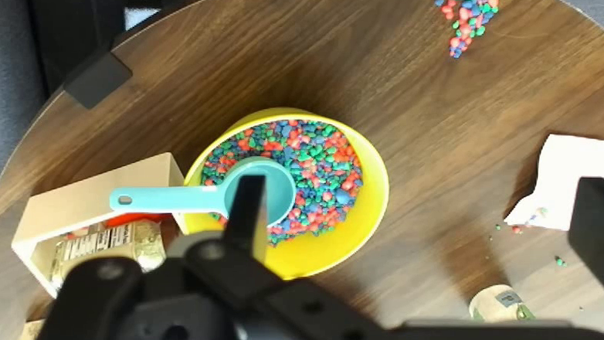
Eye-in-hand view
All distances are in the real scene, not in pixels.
| the spot at (225, 203) to the spot at (381, 209) straight line | 137 mm. |
| the spot at (472, 196) camera range | 602 mm. |
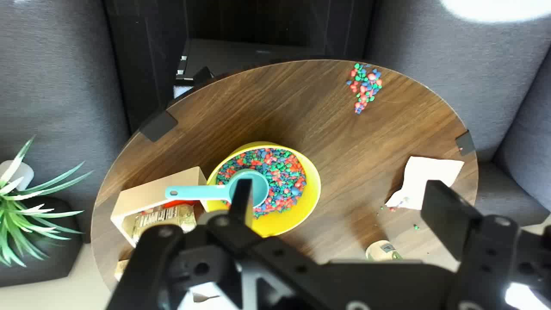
| the spot at (213, 152) to the spot at (29, 170) straight line | 985 mm. |
| the spot at (493, 169) camera range | 1391 mm. |
